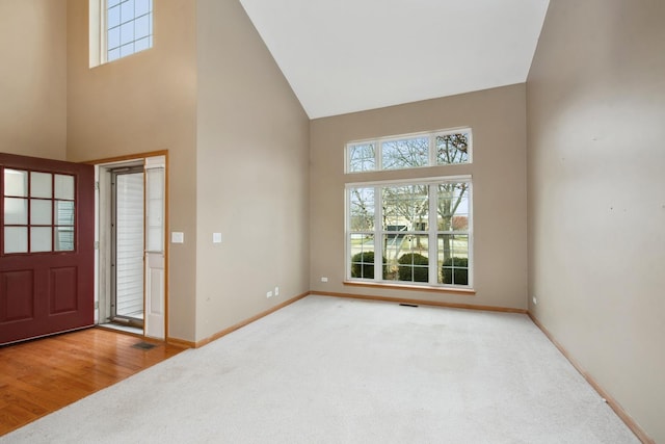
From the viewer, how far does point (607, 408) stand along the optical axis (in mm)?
2131

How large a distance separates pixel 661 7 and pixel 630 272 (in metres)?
1.57

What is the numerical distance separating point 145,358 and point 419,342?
2.85 metres

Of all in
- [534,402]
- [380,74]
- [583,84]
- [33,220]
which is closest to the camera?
[534,402]

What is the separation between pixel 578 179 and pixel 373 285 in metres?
3.31

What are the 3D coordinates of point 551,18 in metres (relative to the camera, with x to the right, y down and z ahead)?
(2.46, -2.29, 3.37)

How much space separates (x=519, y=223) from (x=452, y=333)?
2031 mm

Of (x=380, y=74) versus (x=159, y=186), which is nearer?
(x=159, y=186)

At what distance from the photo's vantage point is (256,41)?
4.24m

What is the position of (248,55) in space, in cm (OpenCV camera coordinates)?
(-114, -226, 408)

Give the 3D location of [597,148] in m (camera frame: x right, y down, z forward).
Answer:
(2.11, -0.59, 2.38)

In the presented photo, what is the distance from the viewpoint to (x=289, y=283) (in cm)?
503

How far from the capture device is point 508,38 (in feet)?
12.8

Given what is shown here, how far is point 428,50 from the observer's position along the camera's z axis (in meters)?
4.18

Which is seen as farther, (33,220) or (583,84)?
(33,220)

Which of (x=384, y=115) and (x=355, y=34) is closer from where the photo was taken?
(x=355, y=34)

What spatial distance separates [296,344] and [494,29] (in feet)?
14.9

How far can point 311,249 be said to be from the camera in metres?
5.72

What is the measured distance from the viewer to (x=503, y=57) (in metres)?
4.14

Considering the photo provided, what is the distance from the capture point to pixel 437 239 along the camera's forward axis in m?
4.95

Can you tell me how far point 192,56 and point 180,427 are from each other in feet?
11.3

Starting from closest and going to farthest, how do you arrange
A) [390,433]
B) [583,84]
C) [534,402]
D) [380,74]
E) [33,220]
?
1. [390,433]
2. [534,402]
3. [583,84]
4. [33,220]
5. [380,74]

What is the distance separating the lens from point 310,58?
15.1 feet
